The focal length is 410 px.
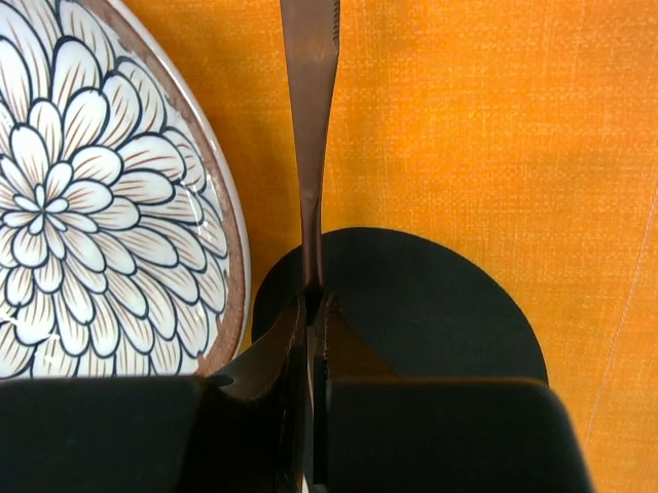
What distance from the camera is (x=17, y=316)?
0.655 ft

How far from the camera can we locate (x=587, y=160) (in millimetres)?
135

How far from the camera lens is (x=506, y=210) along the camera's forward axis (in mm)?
146

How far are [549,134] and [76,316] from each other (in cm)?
21.7

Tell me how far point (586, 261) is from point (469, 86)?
7.8 cm

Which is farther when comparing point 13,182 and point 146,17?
point 13,182

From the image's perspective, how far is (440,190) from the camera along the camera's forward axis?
0.483 feet

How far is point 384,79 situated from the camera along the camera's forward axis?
0.136 m

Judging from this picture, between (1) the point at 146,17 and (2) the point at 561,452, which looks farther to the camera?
(1) the point at 146,17

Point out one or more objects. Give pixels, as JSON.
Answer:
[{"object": "slender bronze utensil", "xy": [309, 103]}]

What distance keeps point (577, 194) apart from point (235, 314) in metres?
0.128

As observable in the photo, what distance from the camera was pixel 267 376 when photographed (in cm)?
7.6

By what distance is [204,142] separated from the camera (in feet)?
0.386

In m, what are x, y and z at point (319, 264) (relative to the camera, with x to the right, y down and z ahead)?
(-0.005, 0.006, 0.156)

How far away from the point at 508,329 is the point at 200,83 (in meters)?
0.152

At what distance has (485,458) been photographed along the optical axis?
0.030 metres

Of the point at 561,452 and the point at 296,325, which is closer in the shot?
the point at 561,452

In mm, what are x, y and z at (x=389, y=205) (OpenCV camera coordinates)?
(22, -16, 153)
